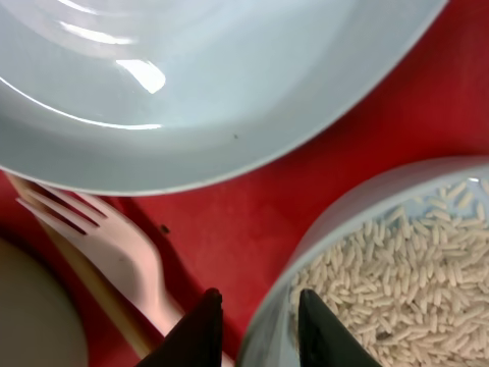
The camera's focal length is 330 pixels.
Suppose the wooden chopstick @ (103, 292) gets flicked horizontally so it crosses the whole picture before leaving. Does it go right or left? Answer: right
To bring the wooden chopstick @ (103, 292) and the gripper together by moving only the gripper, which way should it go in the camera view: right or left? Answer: left
